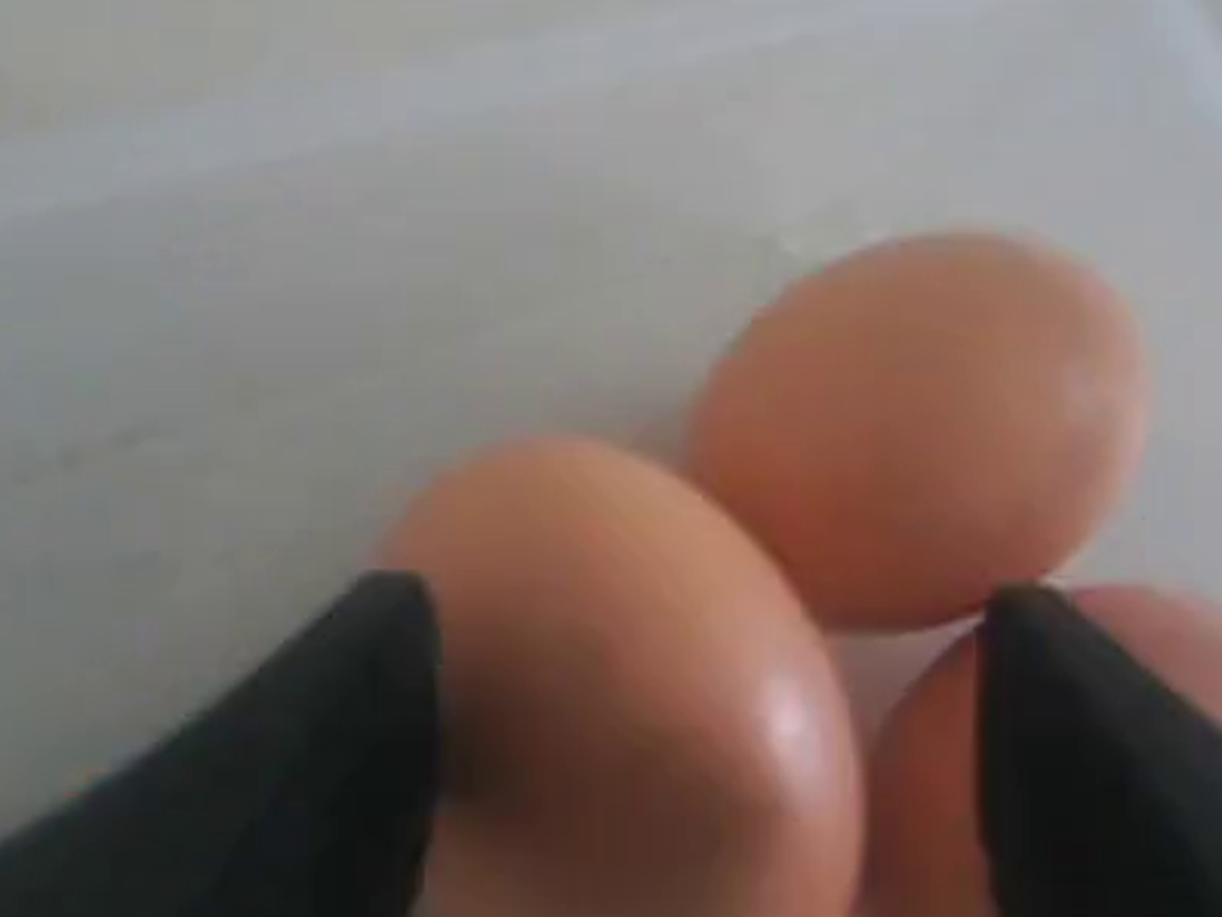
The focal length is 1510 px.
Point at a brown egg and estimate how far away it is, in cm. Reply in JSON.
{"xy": [918, 423], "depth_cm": 16.2}
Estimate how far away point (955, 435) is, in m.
0.16
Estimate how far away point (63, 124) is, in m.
0.18
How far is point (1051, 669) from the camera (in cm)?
11.3
